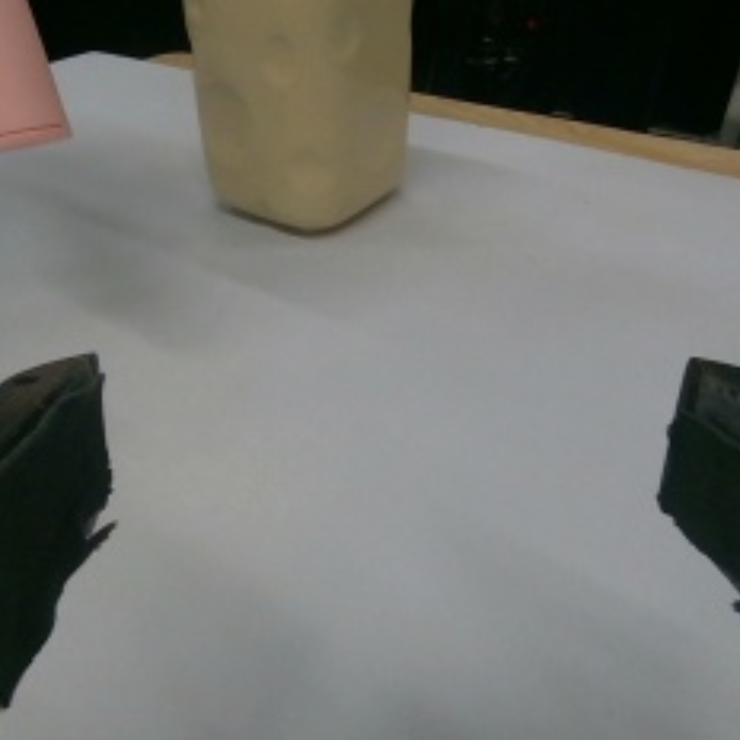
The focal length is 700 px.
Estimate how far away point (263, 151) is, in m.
0.31
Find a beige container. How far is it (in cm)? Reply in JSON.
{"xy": [298, 36], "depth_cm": 27.3}
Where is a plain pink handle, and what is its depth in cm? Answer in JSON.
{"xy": [7, 87], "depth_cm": 21.3}
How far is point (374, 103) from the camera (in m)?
0.31
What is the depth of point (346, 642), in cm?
16.8
